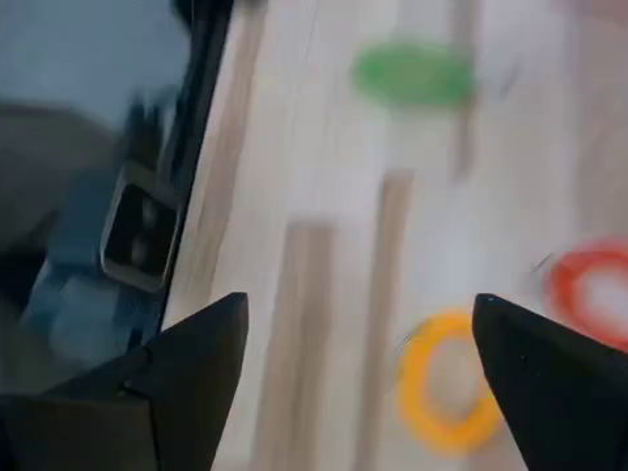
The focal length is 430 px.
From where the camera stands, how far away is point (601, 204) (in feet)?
0.61

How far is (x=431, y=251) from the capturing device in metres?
0.19

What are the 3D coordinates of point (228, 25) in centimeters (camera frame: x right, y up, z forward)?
(-5.1, 12.6, 25.5)

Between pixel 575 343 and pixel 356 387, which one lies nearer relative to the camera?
pixel 575 343

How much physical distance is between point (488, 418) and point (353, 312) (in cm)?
6.9

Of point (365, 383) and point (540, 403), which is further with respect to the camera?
point (365, 383)

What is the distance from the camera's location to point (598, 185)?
7.43 inches

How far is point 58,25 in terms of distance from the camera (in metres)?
1.49

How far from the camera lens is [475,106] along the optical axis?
211mm

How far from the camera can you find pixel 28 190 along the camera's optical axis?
397mm

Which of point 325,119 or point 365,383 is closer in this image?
point 365,383

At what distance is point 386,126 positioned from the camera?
0.711ft

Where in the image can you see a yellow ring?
(445, 380)

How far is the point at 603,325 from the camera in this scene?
0.562 ft

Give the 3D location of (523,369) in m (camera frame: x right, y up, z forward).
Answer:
(0.041, -0.026, 0.082)

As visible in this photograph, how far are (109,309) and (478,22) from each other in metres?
0.24

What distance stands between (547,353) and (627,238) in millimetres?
142
